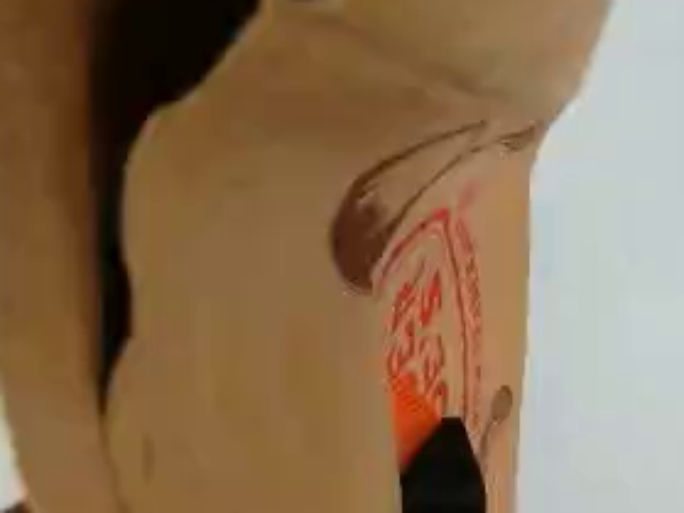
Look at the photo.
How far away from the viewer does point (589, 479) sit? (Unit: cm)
It's roughly 98.4 cm from the lens.
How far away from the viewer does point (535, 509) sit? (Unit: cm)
It's roughly 100.1 cm from the lens.
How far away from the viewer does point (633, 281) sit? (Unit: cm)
It's roughly 91.8 cm from the lens.
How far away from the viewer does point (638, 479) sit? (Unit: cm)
It's roughly 97.7 cm from the lens.
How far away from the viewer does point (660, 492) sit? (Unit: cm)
It's roughly 97.7 cm from the lens.
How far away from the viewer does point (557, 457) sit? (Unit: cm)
It's roughly 98.2 cm from the lens.
